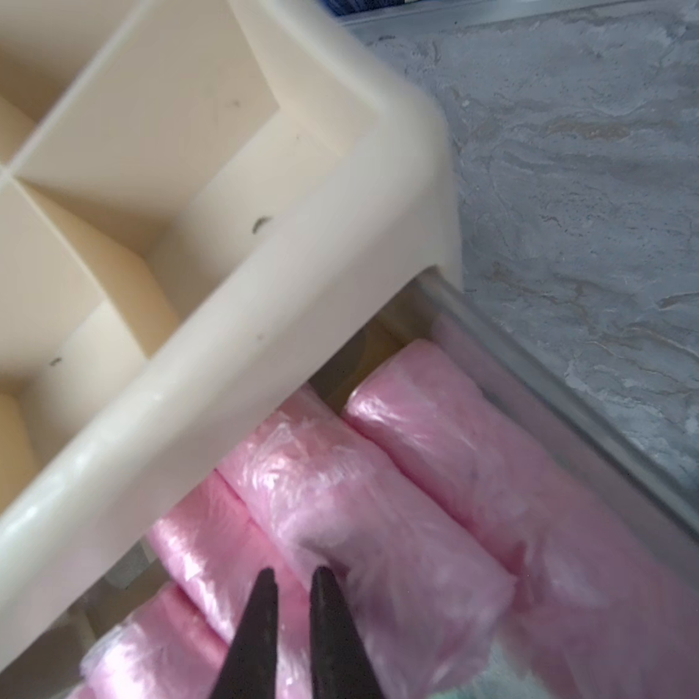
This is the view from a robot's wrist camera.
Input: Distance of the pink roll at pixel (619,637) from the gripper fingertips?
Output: Roughly 6.5 centimetres.
